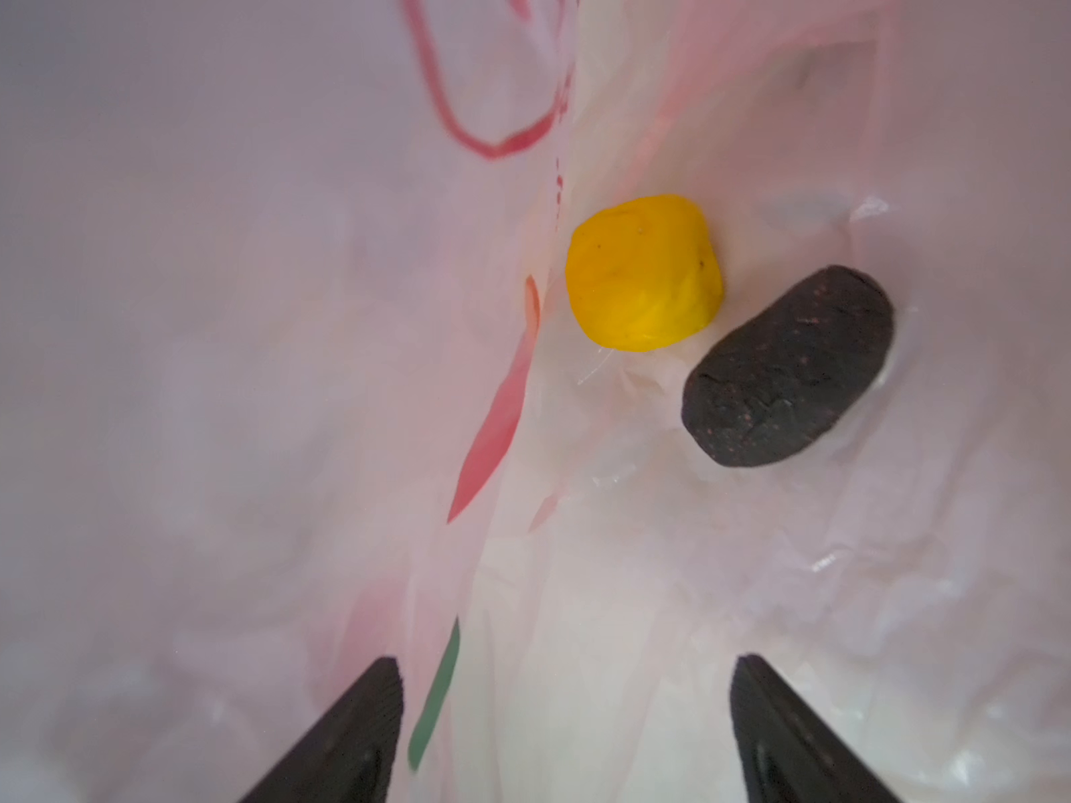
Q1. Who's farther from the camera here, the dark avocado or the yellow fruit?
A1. the yellow fruit

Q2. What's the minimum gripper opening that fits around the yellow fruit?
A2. 0.071 metres

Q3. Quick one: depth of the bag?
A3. 0.184 metres

